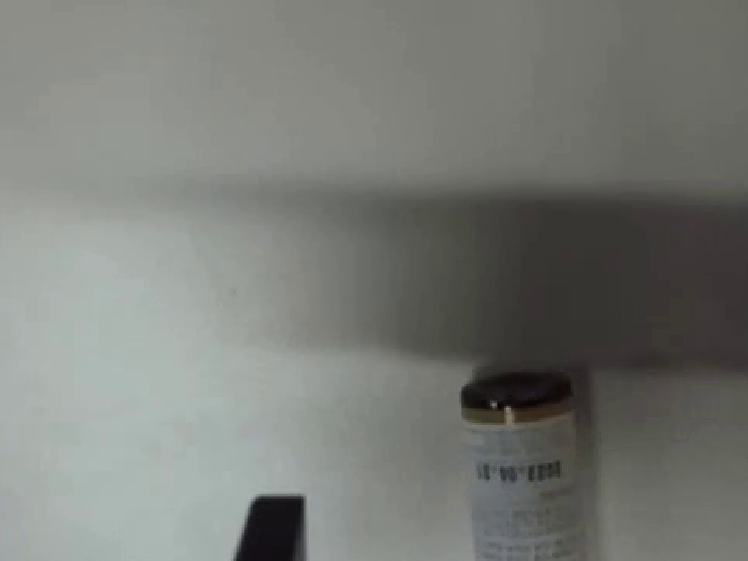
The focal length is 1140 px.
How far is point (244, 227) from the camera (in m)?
0.25
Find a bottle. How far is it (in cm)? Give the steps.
Location: (529, 535)
Endpoints: (476, 560), (585, 551)
Span in pixels = √((585 - 476)² + (560 - 551)²) = 109 px
Real span ≈ 2.4 cm
Depth = focal length · real span / span in pixels = 1140 · 2.4 / 109 = 25.1 cm
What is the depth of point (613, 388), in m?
0.26
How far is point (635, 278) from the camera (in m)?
0.25
